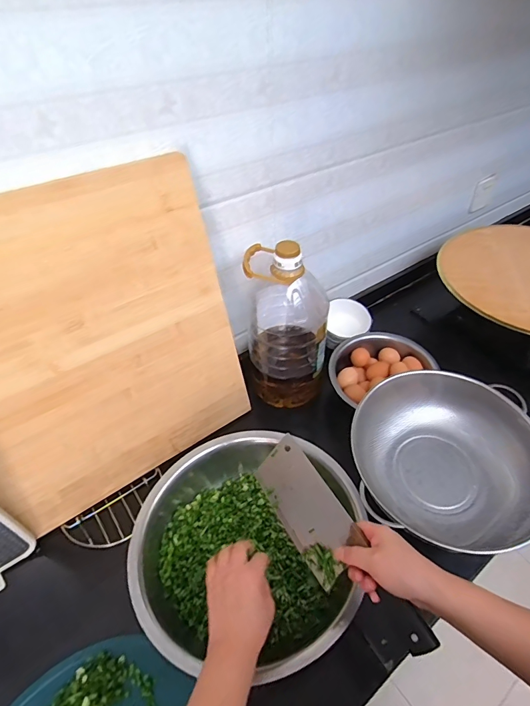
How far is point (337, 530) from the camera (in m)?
0.487
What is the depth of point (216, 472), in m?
0.580
